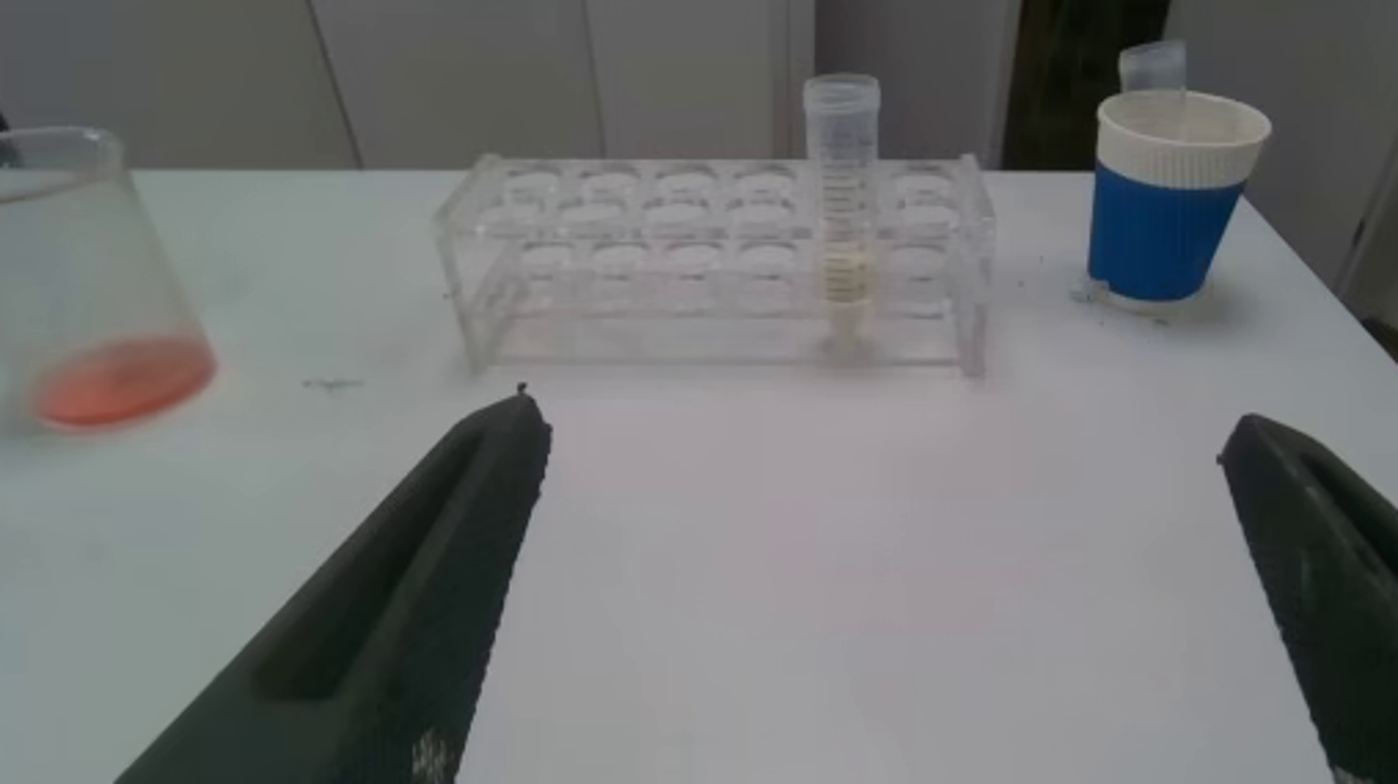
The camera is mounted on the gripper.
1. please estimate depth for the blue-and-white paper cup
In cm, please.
That's 41.9 centimeters.
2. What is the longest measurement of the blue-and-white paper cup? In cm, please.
Roughly 10.4 centimeters at its longest.
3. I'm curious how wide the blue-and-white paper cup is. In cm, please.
Maybe 6.2 centimeters.
